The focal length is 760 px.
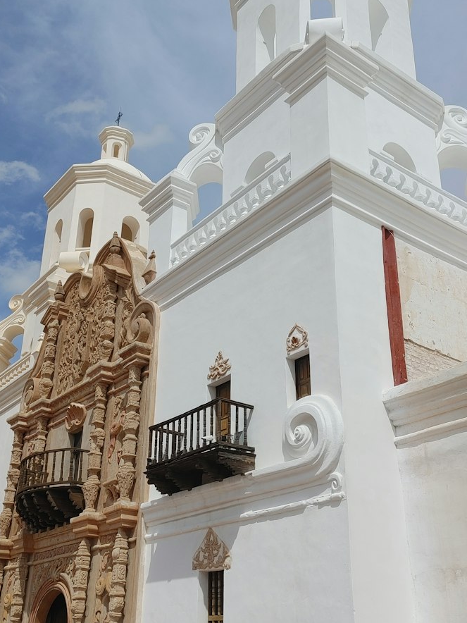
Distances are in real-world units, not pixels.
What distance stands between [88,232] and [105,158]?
2.68 m

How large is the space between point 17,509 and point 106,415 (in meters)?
2.93

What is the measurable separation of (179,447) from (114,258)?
5609 millimetres

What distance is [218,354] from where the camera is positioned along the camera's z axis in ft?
38.2

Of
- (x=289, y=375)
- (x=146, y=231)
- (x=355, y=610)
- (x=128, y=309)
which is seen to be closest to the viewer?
(x=355, y=610)

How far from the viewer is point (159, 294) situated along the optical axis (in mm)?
13756

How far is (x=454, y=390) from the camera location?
8856mm

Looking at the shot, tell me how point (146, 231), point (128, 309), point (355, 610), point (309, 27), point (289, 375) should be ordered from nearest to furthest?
point (355, 610) < point (289, 375) < point (309, 27) < point (128, 309) < point (146, 231)

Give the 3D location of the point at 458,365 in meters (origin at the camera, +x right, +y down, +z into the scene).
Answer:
(2.61, 0.62, 8.83)

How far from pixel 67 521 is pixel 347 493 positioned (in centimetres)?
756

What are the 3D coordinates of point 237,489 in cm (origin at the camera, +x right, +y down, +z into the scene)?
(5, 239, 1020)

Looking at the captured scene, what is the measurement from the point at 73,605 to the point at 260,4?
1257 cm

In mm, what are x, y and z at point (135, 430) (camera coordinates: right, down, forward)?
(-1696, 2054, 13096)

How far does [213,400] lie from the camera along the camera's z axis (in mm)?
10256

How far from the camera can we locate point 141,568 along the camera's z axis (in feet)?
39.2

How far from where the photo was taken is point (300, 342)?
10.0 meters

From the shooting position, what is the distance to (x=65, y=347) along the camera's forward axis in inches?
662

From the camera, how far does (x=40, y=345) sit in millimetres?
18207

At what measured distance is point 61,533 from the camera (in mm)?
14534

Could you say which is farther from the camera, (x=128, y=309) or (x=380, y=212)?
(x=128, y=309)

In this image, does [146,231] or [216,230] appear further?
[146,231]

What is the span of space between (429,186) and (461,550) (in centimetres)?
577

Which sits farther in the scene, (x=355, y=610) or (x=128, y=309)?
(x=128, y=309)
